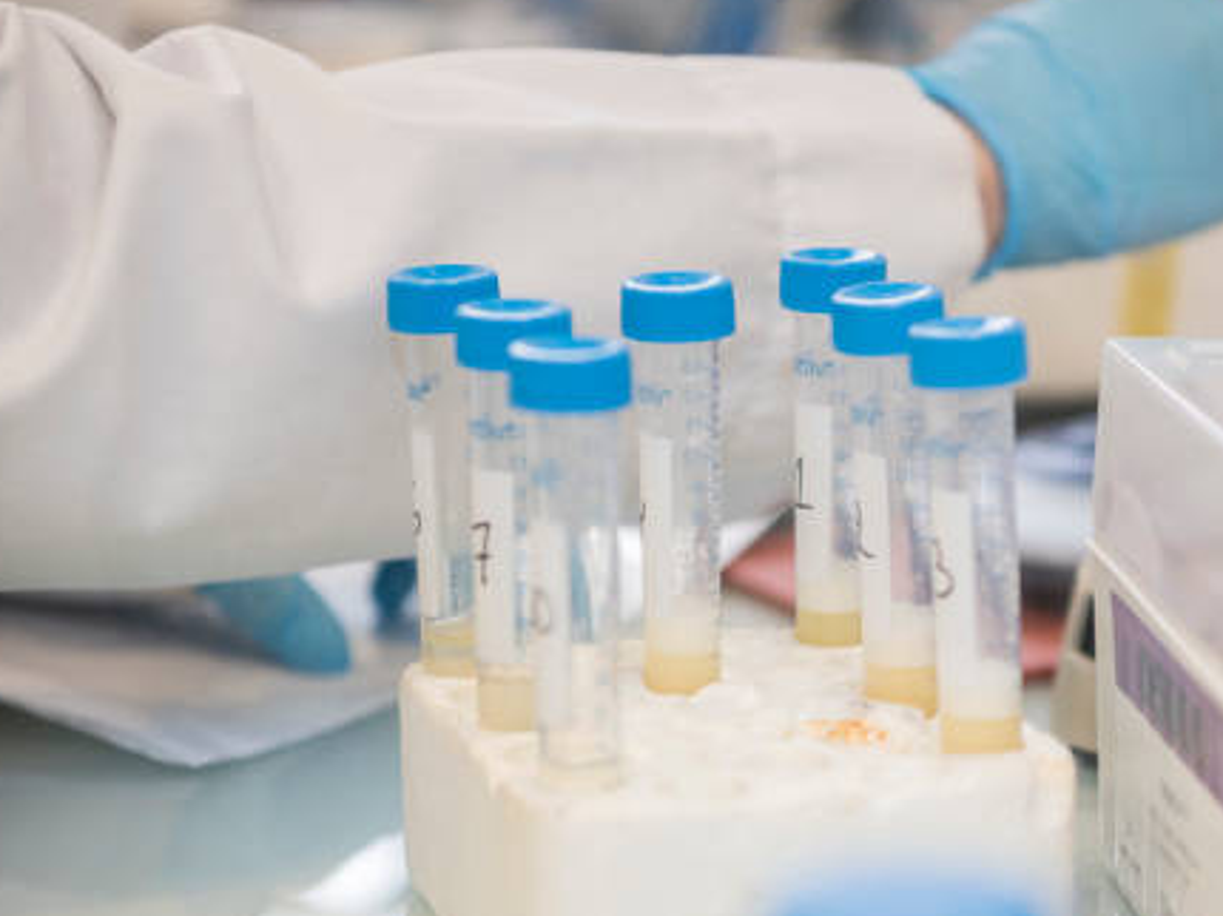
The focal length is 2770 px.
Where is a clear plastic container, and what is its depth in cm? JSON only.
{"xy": [573, 541], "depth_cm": 58.9}
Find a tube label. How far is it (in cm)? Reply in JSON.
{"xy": [547, 618], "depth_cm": 59.2}
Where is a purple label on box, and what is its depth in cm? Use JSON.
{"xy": [1173, 704], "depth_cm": 60.6}
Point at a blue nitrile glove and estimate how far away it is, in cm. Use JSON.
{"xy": [1119, 109], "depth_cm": 83.8}
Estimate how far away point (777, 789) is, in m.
0.590
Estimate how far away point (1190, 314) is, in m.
1.076
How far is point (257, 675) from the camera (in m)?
0.802
